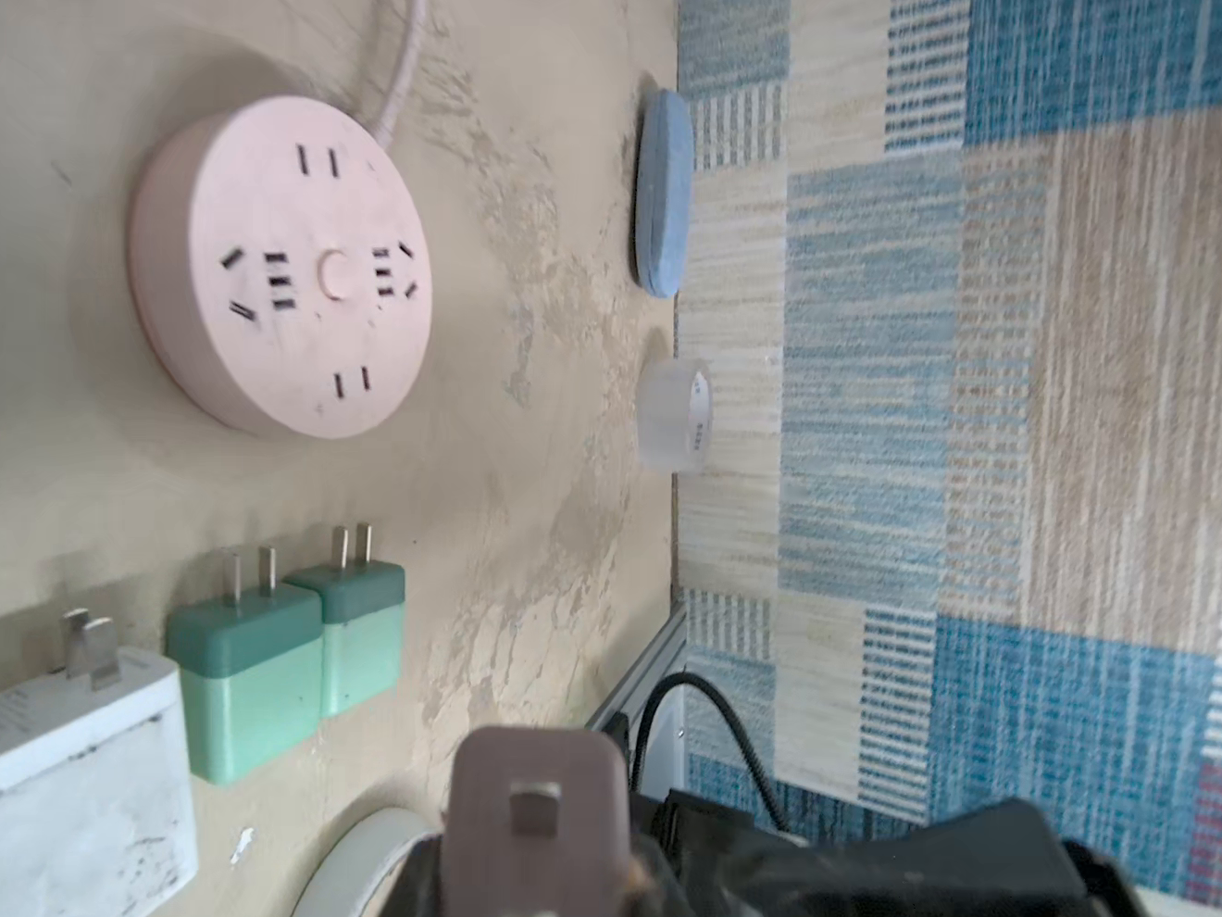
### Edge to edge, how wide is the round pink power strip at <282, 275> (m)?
I'd put it at 0.100 metres.

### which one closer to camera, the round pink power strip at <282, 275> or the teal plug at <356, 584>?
The round pink power strip, I think.

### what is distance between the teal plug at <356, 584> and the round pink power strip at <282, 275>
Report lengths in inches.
Roughly 4.1 inches in a straight line.

